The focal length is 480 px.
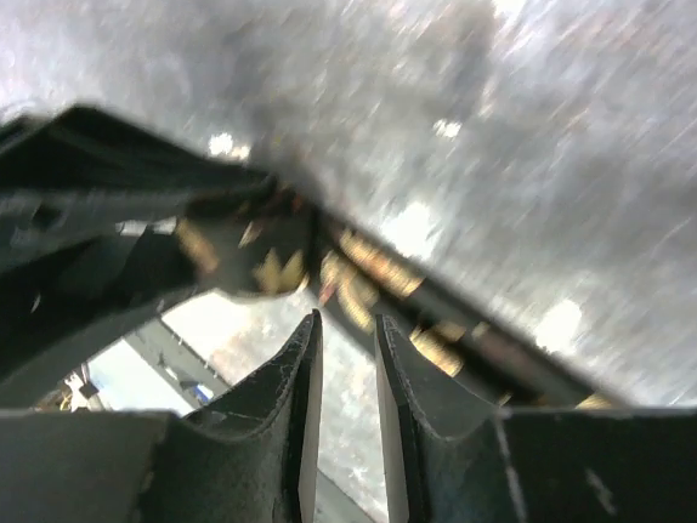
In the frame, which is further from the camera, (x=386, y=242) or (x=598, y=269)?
(x=386, y=242)

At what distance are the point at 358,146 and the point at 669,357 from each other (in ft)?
0.363

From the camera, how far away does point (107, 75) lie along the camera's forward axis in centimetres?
24.2

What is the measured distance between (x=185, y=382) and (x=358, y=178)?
1.150ft

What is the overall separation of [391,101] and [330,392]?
180 mm

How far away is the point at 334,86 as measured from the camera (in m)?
0.152

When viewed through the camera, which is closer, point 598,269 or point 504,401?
point 598,269

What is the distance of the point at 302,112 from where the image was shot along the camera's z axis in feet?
0.548

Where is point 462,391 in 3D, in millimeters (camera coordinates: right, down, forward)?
(21, 24, 88)

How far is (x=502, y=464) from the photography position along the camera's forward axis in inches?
1.55

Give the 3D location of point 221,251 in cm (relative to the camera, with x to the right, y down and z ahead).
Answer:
(-4.6, -0.4, 17.5)

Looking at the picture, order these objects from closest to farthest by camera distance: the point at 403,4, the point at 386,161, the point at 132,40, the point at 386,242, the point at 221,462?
the point at 221,462 → the point at 403,4 → the point at 386,161 → the point at 386,242 → the point at 132,40

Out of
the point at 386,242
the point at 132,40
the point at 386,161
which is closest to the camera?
the point at 386,161

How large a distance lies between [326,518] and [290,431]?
35.2cm

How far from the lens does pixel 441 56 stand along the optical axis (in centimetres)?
12.4

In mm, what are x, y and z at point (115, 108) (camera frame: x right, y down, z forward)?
(-125, -83, 256)

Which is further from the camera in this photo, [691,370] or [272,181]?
[272,181]

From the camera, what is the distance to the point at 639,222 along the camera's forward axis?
0.113 m

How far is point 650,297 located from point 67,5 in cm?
27.7

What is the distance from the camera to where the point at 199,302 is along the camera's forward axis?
32.6 centimetres

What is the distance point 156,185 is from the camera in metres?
0.170

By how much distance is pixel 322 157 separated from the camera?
17.3cm

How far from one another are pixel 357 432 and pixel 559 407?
0.488 ft
